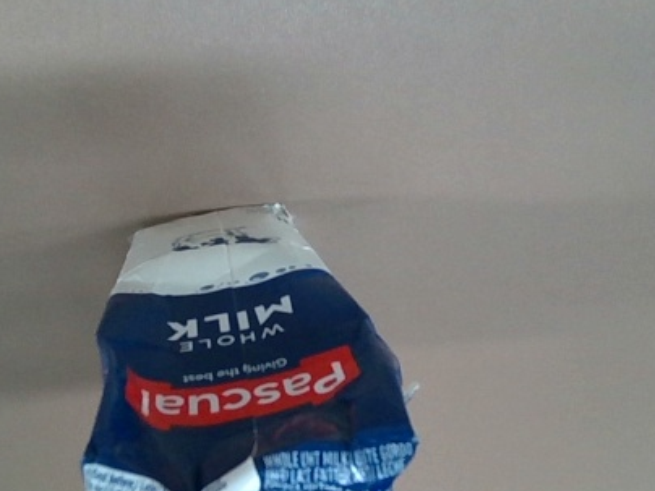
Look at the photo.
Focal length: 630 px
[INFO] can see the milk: Y
